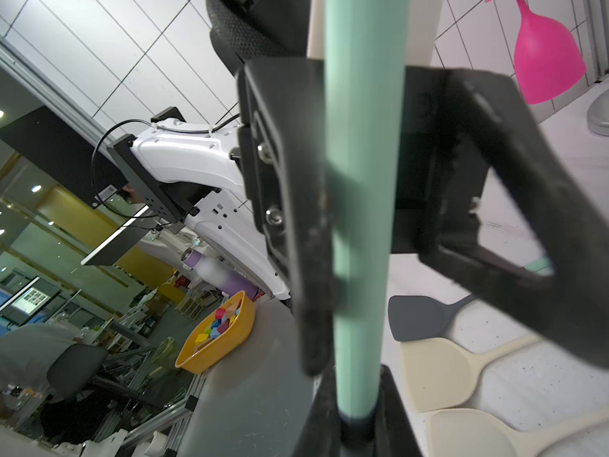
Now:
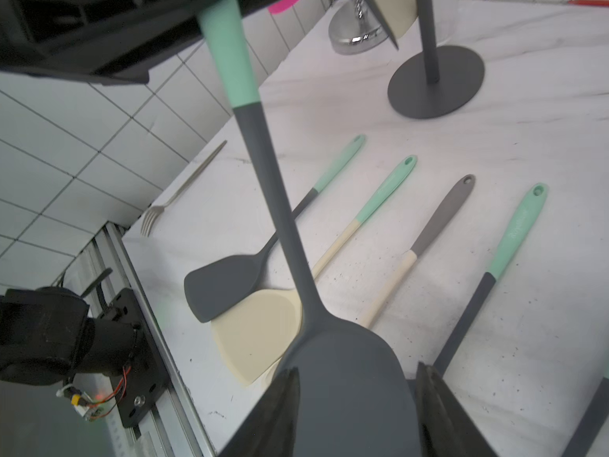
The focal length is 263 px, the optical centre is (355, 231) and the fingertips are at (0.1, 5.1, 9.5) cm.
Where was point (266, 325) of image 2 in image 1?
[442, 373]
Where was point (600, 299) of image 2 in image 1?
out of view
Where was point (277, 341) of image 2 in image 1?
[449, 393]
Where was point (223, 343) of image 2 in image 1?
[406, 366]
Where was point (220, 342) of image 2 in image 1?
[404, 364]
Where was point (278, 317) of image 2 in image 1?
[455, 373]
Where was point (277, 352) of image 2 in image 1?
[447, 402]
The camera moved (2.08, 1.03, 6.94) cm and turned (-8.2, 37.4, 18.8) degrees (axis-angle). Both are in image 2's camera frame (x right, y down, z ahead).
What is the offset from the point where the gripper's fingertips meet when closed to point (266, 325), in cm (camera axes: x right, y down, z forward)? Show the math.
Match in image 1: (442, 373)
Lens distortion: small, but non-square pixels can throw off triangulation
Depth ≈ 30.9 cm
Right of the camera ≈ -10.4 cm
Down from the camera ≈ 10.3 cm
From the fingertips = (right, down, depth) − fingertips = (-10.4, 10.3, 30.9) − (0.1, 5.1, 9.5) = (-10.5, 5.2, 21.4) cm
Between the fingers? no
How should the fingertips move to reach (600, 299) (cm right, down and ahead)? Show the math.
Match in image 1: out of view, so can't triangulate
Depth ≈ 22.8 cm
Right of the camera ≈ 21.4 cm
Down from the camera ≈ 5.5 cm
From the fingertips = (right, down, depth) − fingertips = (21.4, 5.5, 22.8) − (0.1, 5.1, 9.5) = (21.3, 0.4, 13.3) cm
Between the fingers? no
